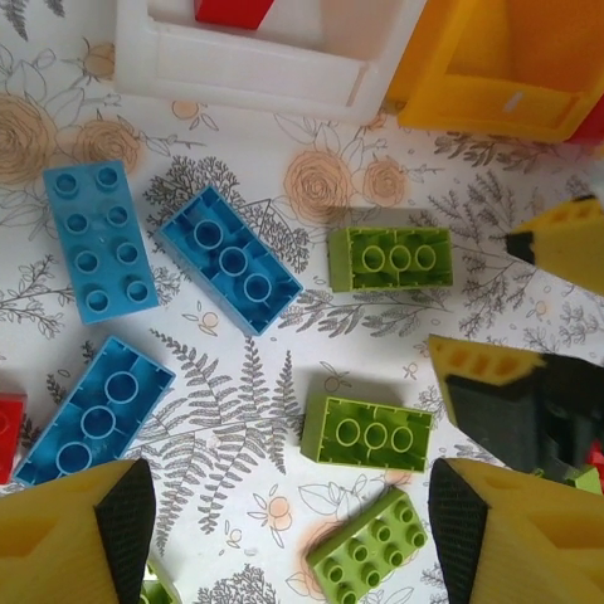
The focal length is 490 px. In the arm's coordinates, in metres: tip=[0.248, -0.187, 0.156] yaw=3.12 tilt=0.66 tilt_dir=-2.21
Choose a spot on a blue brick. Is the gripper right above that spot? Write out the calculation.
Blue brick: pixel (97, 422)
Going straight down, the gripper lands at: (162, 399)
Error right in the picture ≈ -0.029 m
Error up in the picture ≈ -0.006 m
Picture right, in the arm's axes = (cos(yaw), sin(yaw)) = (cos(3.12), sin(3.12)) = (-1.000, 0.022)
Picture up, in the arm's axes = (-sin(yaw), cos(yaw)) = (-0.022, -1.000)
Move = error right × picture right + error up × picture up = -0.029 × (-1.000, 0.022) + (-0.006) × (-0.022, -1.000) = (0.029, 0.005) m
Goal = tip + move = (0.248, -0.187) + (0.029, 0.005) = (0.277, -0.182) m
Distance to move = √(0.029² + 0.005²) = 0.029 m
Lined up (within 0.02 m)? 0.029 ≥ 0.02, so no
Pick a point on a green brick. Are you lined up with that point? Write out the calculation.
Green brick: pixel (346, 433)
Going straight down, the gripper lands at: (162, 399)
Error right in the picture ≈ 0.086 m
Error up in the picture ≈ -0.020 m
Picture right, in the arm's axes = (cos(yaw), sin(yaw)) = (cos(3.12), sin(3.12)) = (-1.000, 0.022)
Picture up, in the arm's axes = (-sin(yaw), cos(yaw)) = (-0.022, -1.000)
Move = error right × picture right + error up × picture up = 0.086 × (-1.000, 0.022) + (-0.020) × (-0.022, -1.000) = (-0.086, 0.022) m
Goal = tip + move = (0.248, -0.187) + (-0.086, 0.022) = (0.162, -0.165) m
Distance to move = √((-0.086)² + 0.022²) = 0.089 m
Lined up (within 0.02 m)? 0.089 ≥ 0.02, so no
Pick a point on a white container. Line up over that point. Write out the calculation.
White container: pixel (321, 59)
Going straight down, the gripper lands at: (162, 399)
Error right in the picture ≈ 0.058 m
Error up in the picture ≈ 0.147 m
Picture right, in the arm's axes = (cos(yaw), sin(yaw)) = (cos(3.12), sin(3.12)) = (-1.000, 0.022)
Picture up, in the arm's axes = (-sin(yaw), cos(yaw)) = (-0.022, -1.000)
Move = error right × picture right + error up × picture up = 0.058 × (-1.000, 0.022) + 0.147 × (-0.022, -1.000) = (-0.061, -0.146) m
Goal = tip + move = (0.248, -0.187) + (-0.061, -0.146) = (0.187, -0.333) m
Distance to move = √((-0.061)² + (-0.146)²) = 0.158 m
Lined up to begin with (within 0.02 m)? 0.158 ≥ 0.02, so no
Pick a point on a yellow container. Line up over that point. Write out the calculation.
Yellow container: pixel (511, 68)
Going straight down, the gripper lands at: (162, 399)
Error right in the picture ≈ 0.218 m
Error up in the picture ≈ 0.199 m
Picture right, in the arm's axes = (cos(yaw), sin(yaw)) = (cos(3.12), sin(3.12)) = (-1.000, 0.022)
Picture up, in the arm's axes = (-sin(yaw), cos(yaw)) = (-0.022, -1.000)
Move = error right × picture right + error up × picture up = 0.218 × (-1.000, 0.022) + 0.199 × (-0.022, -1.000) = (-0.222, -0.194) m
Goal = tip + move = (0.248, -0.187) + (-0.222, -0.194) = (0.026, -0.381) m
Distance to move = √((-0.222)² + (-0.194)²) = 0.295 m
Lined up to begin with (within 0.02 m)? 0.295 ≥ 0.02, so no
